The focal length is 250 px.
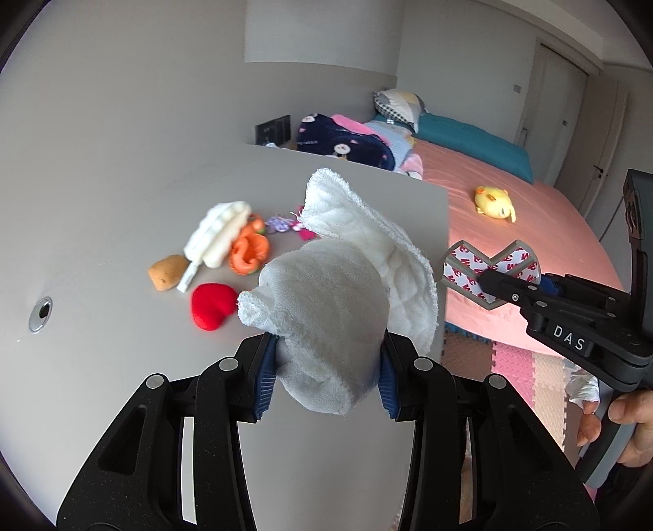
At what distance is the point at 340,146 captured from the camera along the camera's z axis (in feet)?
2.188

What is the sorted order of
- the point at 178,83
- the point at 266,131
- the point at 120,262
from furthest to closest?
the point at 266,131 > the point at 178,83 > the point at 120,262

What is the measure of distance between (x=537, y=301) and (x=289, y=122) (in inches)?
31.46

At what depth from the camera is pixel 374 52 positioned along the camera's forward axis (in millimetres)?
1265

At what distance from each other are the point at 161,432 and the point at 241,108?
0.642 m

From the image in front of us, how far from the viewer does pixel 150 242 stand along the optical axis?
0.936 ft

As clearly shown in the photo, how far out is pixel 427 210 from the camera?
391mm

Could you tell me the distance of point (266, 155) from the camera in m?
0.517

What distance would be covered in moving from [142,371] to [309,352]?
0.621ft

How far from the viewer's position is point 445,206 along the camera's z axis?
0.408 meters

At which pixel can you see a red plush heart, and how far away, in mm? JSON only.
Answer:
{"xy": [212, 306], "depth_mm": 203}

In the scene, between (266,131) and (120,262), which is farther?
(266,131)

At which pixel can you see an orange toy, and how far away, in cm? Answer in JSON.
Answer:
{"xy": [248, 253], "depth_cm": 25.8}

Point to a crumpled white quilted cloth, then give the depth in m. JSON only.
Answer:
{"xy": [347, 286], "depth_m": 0.101}

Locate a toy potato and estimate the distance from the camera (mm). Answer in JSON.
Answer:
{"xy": [167, 271], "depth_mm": 217}

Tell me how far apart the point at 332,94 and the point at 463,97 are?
2259 mm

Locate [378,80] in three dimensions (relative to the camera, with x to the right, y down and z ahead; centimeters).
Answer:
(39.3, -139.8, 156.0)

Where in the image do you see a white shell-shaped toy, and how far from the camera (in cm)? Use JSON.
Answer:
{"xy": [219, 233], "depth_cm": 24.1}

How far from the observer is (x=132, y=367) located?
163 mm

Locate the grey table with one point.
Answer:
(102, 204)

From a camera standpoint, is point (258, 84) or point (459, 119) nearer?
point (258, 84)

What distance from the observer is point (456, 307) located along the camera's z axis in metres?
0.964

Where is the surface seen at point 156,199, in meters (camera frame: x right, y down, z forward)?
(-0.310, -0.110, 0.367)
